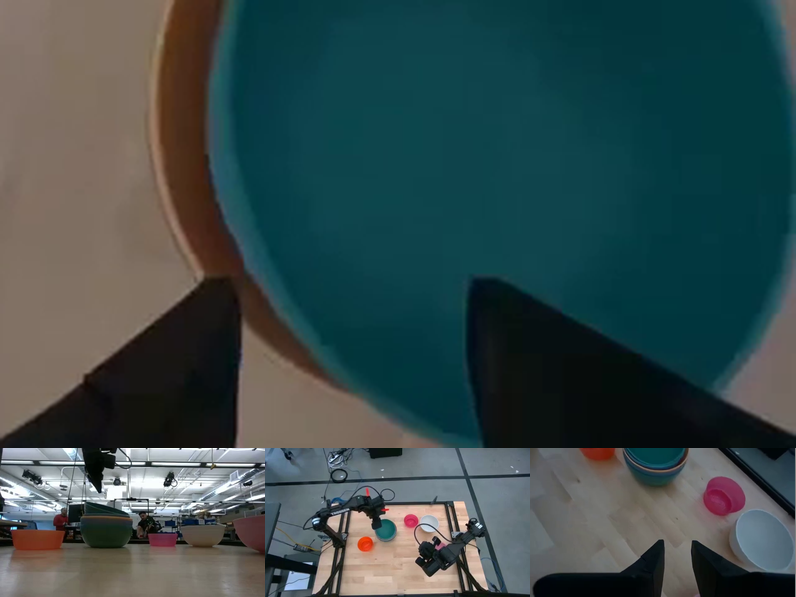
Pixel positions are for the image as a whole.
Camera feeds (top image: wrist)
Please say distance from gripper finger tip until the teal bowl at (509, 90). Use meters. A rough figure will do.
Approx. 0.14 metres.
